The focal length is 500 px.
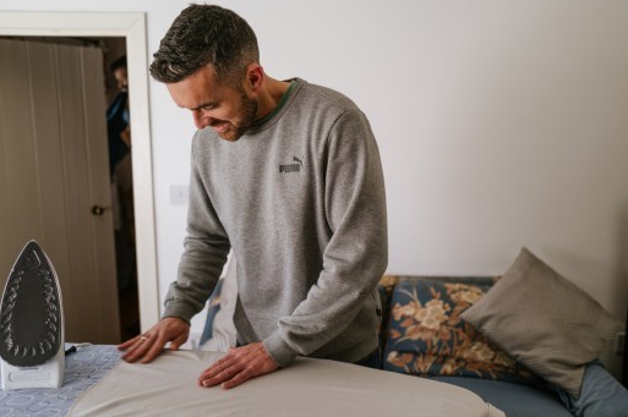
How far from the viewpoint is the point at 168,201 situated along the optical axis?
2.43 metres

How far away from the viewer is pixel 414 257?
2.36 m

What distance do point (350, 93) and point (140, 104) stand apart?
0.99 meters

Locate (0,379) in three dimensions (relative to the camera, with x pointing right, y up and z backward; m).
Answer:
(-0.64, -0.35, -1.03)

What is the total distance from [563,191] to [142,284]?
81.3 inches

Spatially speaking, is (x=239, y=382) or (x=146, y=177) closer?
(x=239, y=382)

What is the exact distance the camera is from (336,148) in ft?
3.40

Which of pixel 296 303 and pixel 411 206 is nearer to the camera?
pixel 296 303

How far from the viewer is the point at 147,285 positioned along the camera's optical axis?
8.11 feet

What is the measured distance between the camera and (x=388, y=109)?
2274 mm

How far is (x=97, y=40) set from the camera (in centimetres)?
350

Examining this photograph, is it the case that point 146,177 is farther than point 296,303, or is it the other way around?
point 146,177

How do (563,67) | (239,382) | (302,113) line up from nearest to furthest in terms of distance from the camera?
1. (239,382)
2. (302,113)
3. (563,67)

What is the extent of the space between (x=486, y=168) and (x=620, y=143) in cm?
61

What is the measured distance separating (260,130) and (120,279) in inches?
125

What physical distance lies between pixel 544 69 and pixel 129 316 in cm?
331

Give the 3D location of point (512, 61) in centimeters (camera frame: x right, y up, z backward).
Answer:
(89, 66, -219)

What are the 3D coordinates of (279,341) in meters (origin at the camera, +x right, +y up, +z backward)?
(-0.07, -0.26, -0.97)

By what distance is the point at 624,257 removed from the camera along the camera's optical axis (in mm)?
2271

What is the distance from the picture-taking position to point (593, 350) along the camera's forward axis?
1887mm

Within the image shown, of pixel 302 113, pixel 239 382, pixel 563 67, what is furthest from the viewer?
pixel 563 67

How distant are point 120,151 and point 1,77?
908 mm

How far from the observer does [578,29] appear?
2164mm
